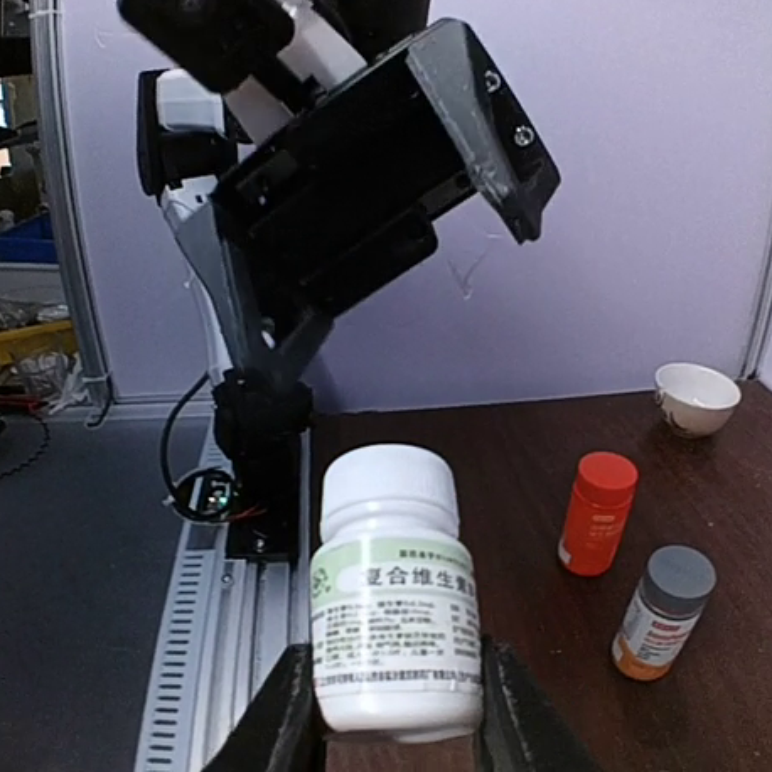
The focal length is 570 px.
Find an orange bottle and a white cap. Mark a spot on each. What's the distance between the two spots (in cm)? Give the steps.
Orange bottle: at (602, 501), depth ~ 43.5 cm
White cap: at (376, 476), depth ~ 9.8 cm
Offset across the image ~ 19.8 cm
Depth offset = 43.5 - 9.8 = 33.7 cm
Total distance = sqrt(offset across the image**2 + depth offset**2) = sqrt(19.8**2 + 33.7**2) = 39.1 cm
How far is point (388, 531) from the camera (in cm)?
8.9
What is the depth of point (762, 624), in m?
0.400
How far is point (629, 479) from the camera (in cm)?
43.6
